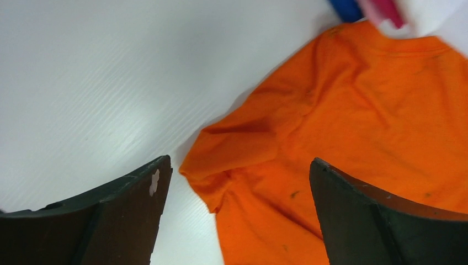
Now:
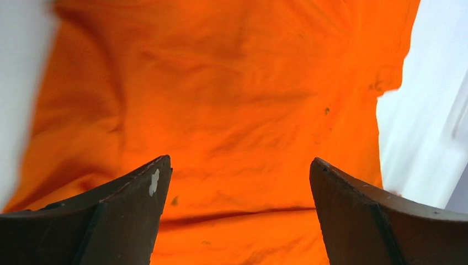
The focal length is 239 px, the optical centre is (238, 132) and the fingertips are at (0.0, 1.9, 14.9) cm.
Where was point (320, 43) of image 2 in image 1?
[449, 138]
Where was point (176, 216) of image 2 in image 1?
[286, 208]
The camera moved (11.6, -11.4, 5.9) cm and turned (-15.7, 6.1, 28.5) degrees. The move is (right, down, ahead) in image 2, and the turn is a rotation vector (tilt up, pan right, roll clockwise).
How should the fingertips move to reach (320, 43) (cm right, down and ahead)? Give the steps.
Same point in image 1: (449, 138)
Lens distortion: small
Without the rotation = (449, 138) rotated by (15.7, -6.1, -28.5) degrees = (386, -22)
Disparity in x = 386 - 320 = 66 px
Pixels from centre = 386 - 238 = 148 px
Depth = (focal length * move right - pixels from centre * move ahead) / disparity = (239 * 11.6 - 148 * 5.9) / 66 = (2772.4 - 873.2) / 66 = 1899.2 / 66 = 28.8 cm
Right of the camera = (x - centre x) * depth / focal length = (320 - 238) * 28.8 / 239 = 9.9 cm
Down from the camera = (y - centre y) * depth / focal length = (43 - 132) * 28.8 / 239 = -10.7 cm
Offset = (right, down, depth) - fingertips = (9.9, -10.7, 28.8) - (0.0, 1.9, 14.9) = (9.9, -12.6, 13.9) cm
Would closing now pinch that exact spot? no
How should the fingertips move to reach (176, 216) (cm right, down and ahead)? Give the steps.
Same point in image 1: (286, 208)
Lens distortion: small
Without the rotation = (286, 208) rotated by (15.7, -6.1, -28.5) degrees = (273, 118)
Disparity in y = 118 - 216 = -98 px
Pixels from centre = 118 - 132 = -14 px
Depth = (focal length * move down - pixels from centre * move ahead) / disparity = (239 * (-11.4) - (-14) * 5.9) / (-98) = (-2724.6 - (-82.6)) / (-98) = -2642 / (-98) = 27.0 cm
Right of the camera = (x - centre x) * depth / focal length = (176 - 238) * 27.0 / 239 = -7.0 cm
Down from the camera = (y - centre y) * depth / focal length = (216 - 132) * 27.0 / 239 = 9.5 cm
Offset = (right, down, depth) - fingertips = (-7.0, 9.5, 27.0) - (0.0, 1.9, 14.9) = (-7.0, 7.6, 12.1) cm
Would closing now pinch that exact spot? no
